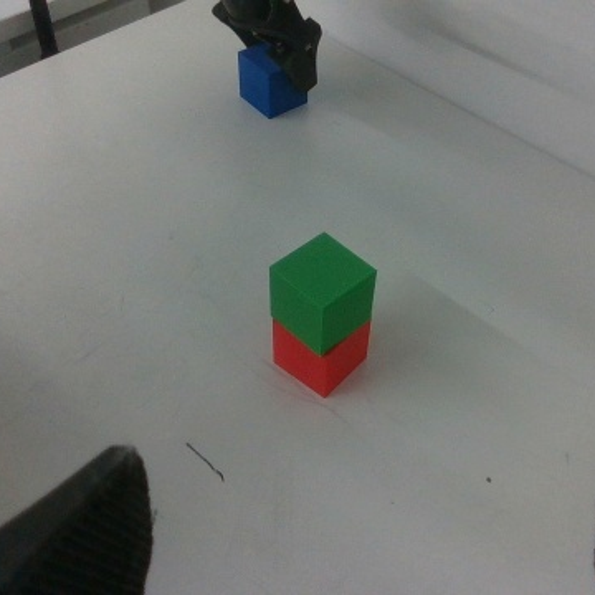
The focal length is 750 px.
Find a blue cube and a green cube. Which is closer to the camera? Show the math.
Blue cube: pixel (270, 93), depth ≈ 73.1 cm
Green cube: pixel (323, 280), depth ≈ 47.9 cm
Depths: 47.9 < 73.1
Answer: green cube
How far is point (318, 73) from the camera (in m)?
0.807
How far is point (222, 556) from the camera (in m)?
0.466
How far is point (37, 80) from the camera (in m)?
0.766
